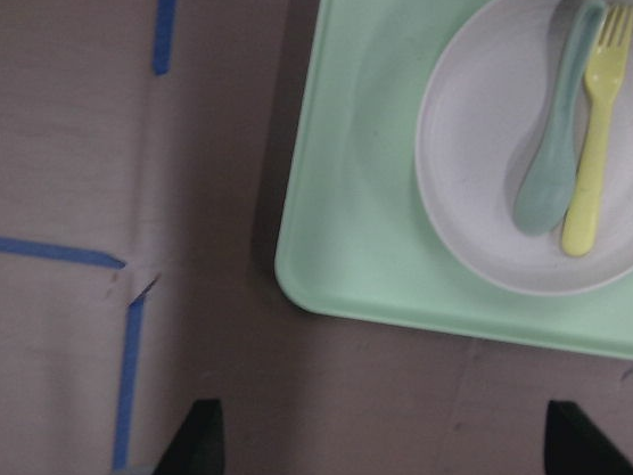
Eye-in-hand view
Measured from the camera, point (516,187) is 36 centimetres away.
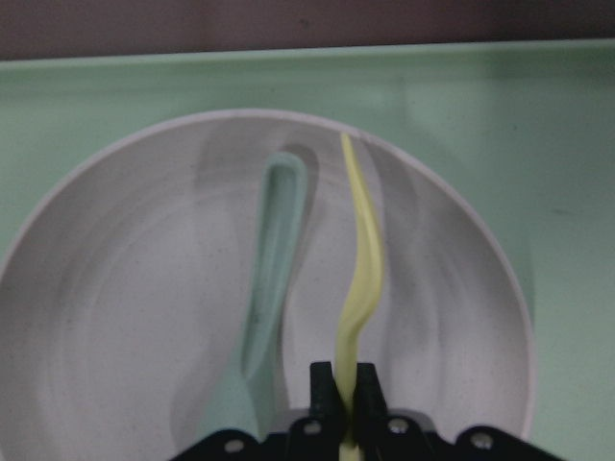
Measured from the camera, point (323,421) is 12 centimetres away.
